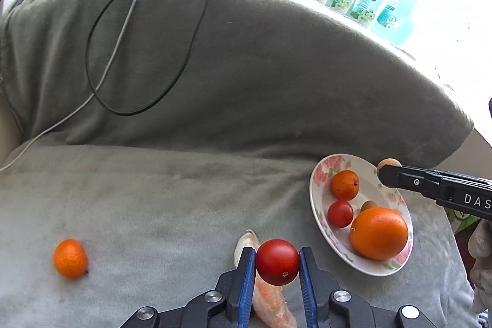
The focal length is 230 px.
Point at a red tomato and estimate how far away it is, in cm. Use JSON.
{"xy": [277, 262], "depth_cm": 10.7}
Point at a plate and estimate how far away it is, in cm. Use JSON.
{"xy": [320, 175], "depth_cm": 28.6}
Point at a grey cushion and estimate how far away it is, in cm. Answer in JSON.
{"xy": [153, 201], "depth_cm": 21.1}
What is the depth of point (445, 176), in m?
0.128
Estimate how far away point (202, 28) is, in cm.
16.4
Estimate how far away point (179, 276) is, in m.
0.186
